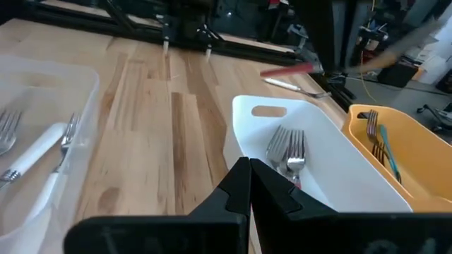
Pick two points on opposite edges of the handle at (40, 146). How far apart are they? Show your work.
Actual span ≈ 7.4 cm
Edge pixels: (16, 171), (64, 123)
Span in pixels = √((64 - 16)² + (171 - 123)²) = 68 px
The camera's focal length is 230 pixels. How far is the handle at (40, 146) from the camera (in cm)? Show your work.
Distance = focal length × actual span / span in pixels = 230 × 7.4 / 68 = 25.0 cm
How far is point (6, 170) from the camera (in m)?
0.207
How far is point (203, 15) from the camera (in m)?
0.558
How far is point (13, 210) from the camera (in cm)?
19.7
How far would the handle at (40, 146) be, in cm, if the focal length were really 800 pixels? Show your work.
Distance = focal length × actual span / span in pixels = 800 × 7.4 / 68 = 87.1 cm
